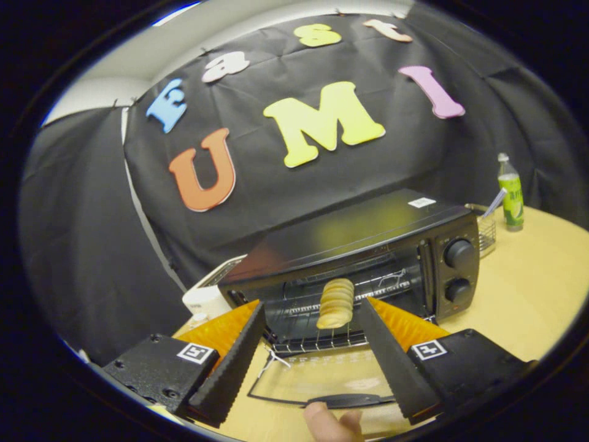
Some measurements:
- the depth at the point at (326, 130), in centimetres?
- 55.9cm.
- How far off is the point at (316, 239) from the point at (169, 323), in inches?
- 33.4in.
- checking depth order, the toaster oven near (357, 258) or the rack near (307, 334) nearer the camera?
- The toaster oven.
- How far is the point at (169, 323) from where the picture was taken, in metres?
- 0.639m.
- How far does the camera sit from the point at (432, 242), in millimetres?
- 161mm.
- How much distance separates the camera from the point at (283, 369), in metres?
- 0.235m.
